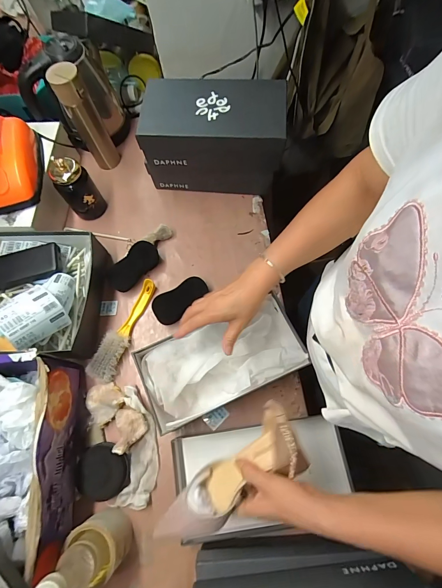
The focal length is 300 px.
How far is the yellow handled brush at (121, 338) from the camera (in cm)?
64.7
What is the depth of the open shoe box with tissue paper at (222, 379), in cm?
58.2
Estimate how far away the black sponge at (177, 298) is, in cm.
66.4
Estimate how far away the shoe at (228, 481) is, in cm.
42.7
